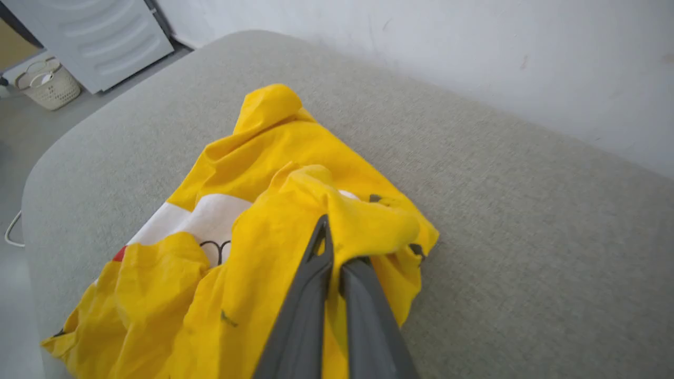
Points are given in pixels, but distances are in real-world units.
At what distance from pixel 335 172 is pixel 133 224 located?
19.9cm

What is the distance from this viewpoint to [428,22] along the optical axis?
38.4cm

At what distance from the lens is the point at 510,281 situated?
0.164m

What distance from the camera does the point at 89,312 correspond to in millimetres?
165

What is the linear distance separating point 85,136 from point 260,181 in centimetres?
36.2

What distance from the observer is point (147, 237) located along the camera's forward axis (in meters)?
0.199

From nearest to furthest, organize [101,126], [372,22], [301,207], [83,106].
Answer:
[301,207], [101,126], [372,22], [83,106]

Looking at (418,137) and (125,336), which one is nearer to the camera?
(125,336)

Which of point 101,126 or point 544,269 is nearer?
point 544,269

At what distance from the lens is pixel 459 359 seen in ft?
0.471

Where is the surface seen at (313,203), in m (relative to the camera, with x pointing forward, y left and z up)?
(0.119, 0.010, -0.007)

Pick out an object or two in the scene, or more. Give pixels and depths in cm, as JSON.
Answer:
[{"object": "basket", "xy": [47, 83], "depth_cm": 125.7}]

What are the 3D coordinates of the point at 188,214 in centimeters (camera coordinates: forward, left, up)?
(20.8, 11.6, -2.2)

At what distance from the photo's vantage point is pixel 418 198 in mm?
210

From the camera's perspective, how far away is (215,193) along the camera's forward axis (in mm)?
205

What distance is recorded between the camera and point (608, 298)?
15.2cm

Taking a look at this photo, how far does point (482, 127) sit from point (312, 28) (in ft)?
1.578

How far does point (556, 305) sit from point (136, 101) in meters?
0.549
